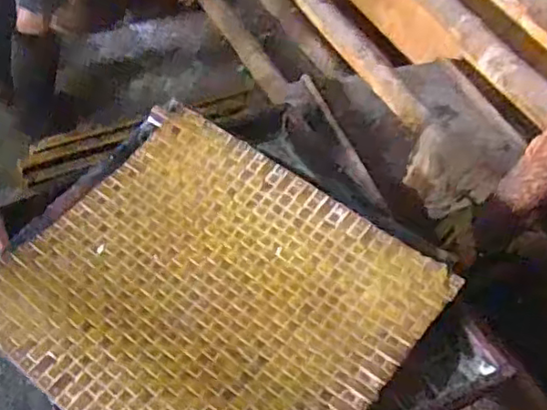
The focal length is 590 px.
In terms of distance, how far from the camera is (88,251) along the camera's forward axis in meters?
0.83

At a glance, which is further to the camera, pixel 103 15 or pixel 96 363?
pixel 103 15

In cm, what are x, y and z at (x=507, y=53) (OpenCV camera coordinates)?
(49.1, -32.8, 156.5)

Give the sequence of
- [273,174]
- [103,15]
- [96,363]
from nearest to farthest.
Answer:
[96,363]
[273,174]
[103,15]

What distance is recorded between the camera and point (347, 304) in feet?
2.82

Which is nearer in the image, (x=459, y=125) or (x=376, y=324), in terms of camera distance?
(x=376, y=324)

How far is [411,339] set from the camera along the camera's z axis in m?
0.84

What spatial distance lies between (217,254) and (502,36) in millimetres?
1034

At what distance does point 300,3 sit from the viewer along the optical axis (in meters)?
1.56

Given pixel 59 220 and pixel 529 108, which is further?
pixel 529 108

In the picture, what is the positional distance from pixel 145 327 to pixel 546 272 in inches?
42.64

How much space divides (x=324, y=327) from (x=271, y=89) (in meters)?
1.17

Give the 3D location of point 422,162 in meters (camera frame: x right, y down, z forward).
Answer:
(0.290, -0.080, 1.384)

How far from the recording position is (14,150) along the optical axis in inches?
70.64

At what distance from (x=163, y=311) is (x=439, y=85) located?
4.041 ft

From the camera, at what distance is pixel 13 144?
1.79 metres

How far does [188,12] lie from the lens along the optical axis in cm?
249.6

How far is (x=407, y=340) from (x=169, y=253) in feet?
1.12

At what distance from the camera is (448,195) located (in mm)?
1311

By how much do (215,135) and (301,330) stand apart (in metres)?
0.35

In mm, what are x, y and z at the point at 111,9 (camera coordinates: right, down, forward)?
(-645, -771, 2356)

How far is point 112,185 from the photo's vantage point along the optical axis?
918 millimetres

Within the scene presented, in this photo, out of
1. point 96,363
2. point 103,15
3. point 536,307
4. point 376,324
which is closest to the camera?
point 96,363
